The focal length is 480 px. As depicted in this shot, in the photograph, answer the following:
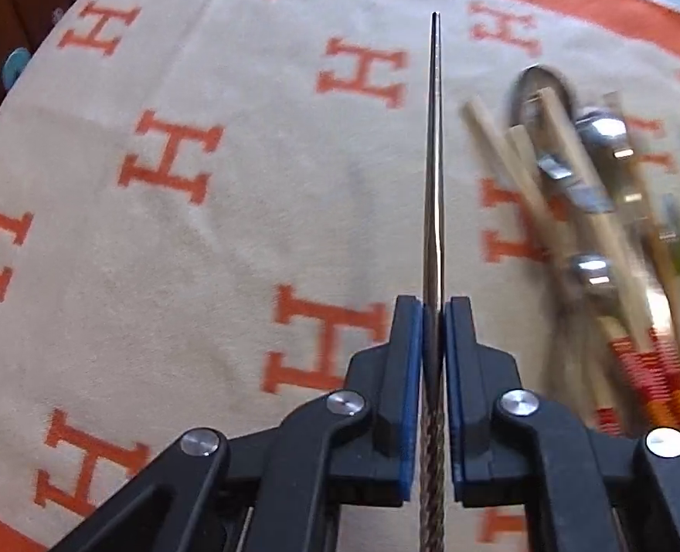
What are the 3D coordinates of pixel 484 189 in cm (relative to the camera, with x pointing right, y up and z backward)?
(6.9, 4.1, -21.9)

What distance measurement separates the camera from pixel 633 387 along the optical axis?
0.167m

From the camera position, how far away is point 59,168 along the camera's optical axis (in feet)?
0.677

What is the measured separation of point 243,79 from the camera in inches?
9.17

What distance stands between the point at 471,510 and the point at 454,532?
0.011m

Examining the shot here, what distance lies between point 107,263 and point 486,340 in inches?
6.51

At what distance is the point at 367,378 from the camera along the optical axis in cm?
9.6

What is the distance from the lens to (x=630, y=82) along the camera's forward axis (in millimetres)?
260

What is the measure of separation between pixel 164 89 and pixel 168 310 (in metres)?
0.119

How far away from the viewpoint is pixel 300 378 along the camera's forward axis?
18.3cm

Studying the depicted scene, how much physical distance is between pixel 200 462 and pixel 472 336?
6.3 centimetres

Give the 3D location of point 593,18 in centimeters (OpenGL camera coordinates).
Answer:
(18.8, 19.2, -28.3)

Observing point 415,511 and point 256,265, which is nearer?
point 415,511

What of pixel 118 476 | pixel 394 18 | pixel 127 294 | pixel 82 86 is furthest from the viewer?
pixel 394 18

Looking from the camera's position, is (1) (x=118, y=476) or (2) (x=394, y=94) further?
(2) (x=394, y=94)

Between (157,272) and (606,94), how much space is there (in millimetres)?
277

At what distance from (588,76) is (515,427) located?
0.888 feet

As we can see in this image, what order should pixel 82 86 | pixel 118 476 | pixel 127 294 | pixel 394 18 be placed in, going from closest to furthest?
pixel 118 476, pixel 127 294, pixel 82 86, pixel 394 18

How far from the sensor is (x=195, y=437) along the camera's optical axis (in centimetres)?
8.0

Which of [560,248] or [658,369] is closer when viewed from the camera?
[658,369]

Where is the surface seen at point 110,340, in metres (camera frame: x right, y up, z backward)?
(-0.096, -0.030, -0.181)

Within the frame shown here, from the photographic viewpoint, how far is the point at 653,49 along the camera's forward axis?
0.277 meters

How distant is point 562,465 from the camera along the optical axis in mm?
65
